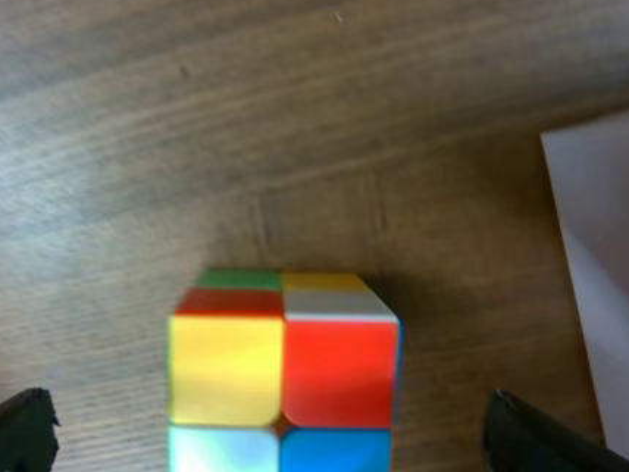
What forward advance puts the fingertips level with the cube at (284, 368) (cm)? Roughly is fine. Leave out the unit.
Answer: 1
